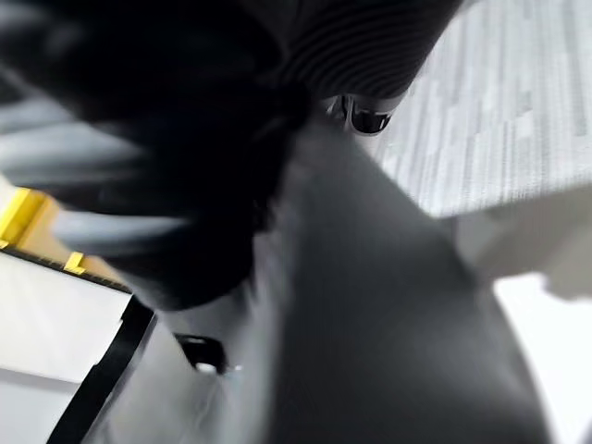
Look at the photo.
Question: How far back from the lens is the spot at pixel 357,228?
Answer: 0.083 meters

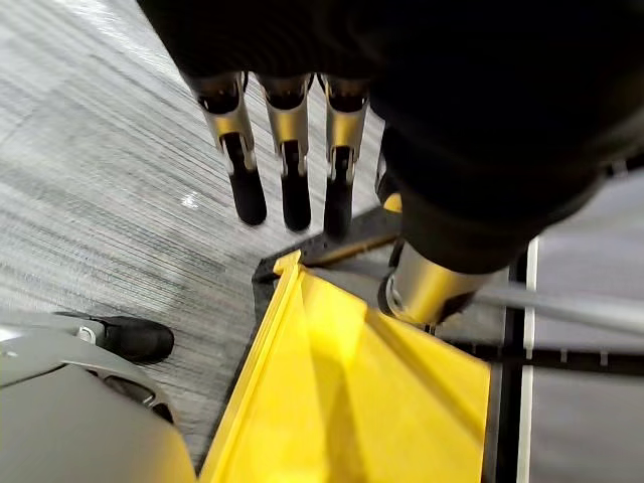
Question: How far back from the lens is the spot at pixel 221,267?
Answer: 0.581 meters

